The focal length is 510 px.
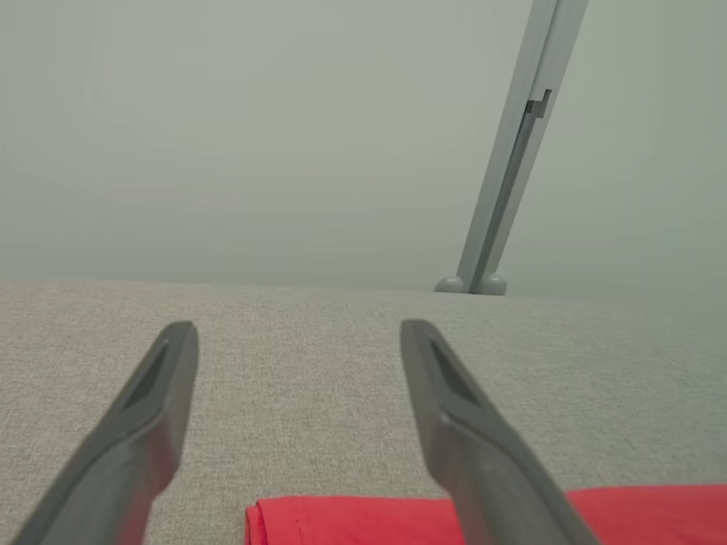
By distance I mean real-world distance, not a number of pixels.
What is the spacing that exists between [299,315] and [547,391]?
0.554 feet

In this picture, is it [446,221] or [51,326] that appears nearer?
[51,326]

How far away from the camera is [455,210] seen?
69.6 centimetres

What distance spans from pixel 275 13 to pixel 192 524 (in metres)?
0.535

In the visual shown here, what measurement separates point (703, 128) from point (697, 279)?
0.240 m

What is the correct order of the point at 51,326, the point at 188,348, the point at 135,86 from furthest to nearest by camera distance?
1. the point at 135,86
2. the point at 51,326
3. the point at 188,348

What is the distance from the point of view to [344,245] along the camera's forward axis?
2.314 ft

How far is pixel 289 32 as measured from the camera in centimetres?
57.4

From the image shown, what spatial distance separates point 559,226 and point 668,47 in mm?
231

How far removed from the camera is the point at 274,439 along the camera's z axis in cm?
24.6

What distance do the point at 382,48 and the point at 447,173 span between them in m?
0.178

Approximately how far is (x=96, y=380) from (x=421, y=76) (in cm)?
50.8

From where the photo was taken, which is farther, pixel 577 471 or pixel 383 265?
pixel 383 265

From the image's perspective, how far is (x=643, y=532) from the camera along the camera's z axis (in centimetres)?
22.4

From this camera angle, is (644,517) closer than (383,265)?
Yes

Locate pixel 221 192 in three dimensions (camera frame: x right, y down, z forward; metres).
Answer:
(-0.180, -0.101, 0.636)

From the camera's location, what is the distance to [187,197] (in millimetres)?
628

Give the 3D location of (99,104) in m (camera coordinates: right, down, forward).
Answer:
(-0.301, -0.194, 0.560)

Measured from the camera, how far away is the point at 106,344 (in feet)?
0.978

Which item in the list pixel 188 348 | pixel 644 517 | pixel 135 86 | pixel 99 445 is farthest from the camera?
pixel 135 86

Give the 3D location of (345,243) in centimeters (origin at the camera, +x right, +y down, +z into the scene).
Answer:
(-2.5, -4.0, 70.5)

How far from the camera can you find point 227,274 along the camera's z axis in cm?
67.9

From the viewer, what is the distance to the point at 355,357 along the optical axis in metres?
0.322
